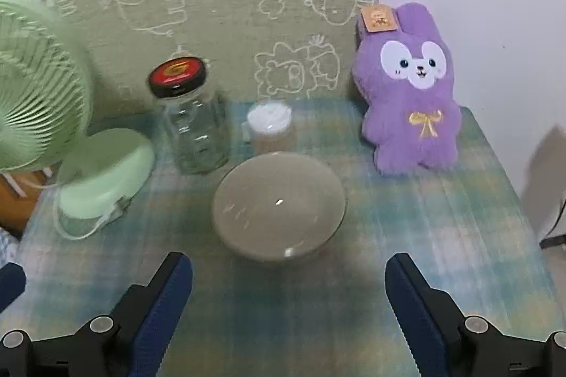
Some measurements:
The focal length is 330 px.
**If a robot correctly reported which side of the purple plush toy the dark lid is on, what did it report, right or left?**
left

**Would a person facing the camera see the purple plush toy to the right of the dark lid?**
no

